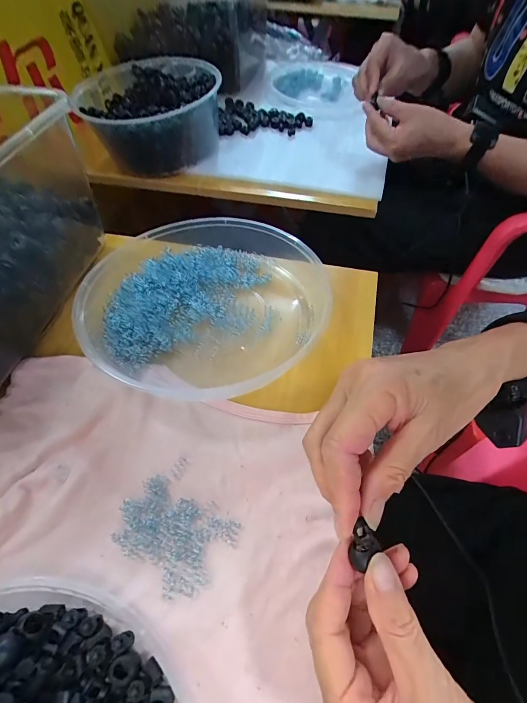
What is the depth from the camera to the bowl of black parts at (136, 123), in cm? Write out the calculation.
Edges: (71, 103), (218, 103)
True span across the view ≈ 25.0 cm
Span in the image = 218 − 71 = 147 px
Focal length ≈ 340 px
Distance = focal length × true span / span in the image = 340 × 25.0 / 147 = 57.8 cm
